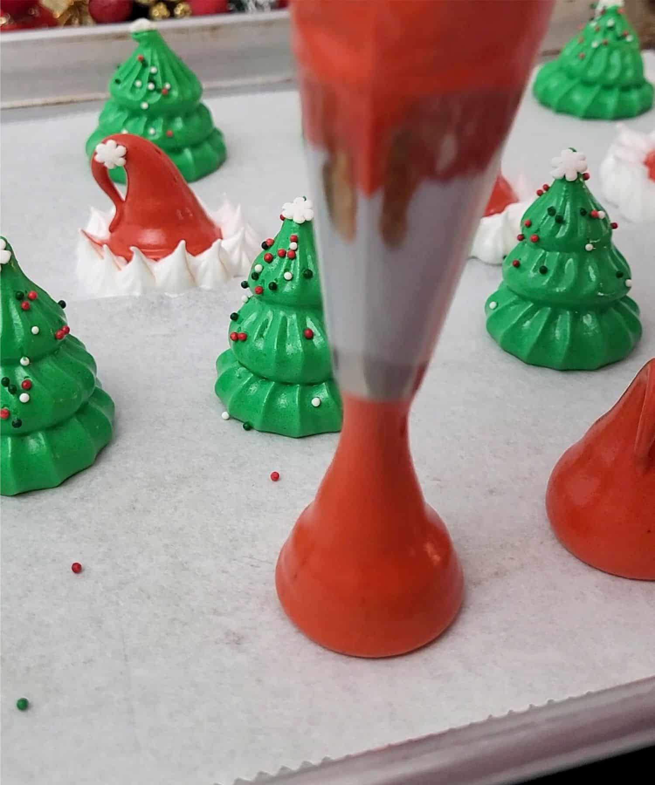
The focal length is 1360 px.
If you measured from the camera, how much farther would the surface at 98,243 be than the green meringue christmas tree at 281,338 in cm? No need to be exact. 5 cm
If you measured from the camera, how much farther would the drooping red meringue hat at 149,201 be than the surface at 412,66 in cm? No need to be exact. 14 cm
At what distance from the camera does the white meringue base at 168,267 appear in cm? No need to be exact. 31 cm
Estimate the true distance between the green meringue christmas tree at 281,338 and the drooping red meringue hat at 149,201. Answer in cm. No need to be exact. 6 cm
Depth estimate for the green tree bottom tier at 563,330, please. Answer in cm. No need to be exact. 28 cm
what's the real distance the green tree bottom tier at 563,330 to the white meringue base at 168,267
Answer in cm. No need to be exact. 9 cm
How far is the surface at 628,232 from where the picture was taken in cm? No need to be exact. 34 cm
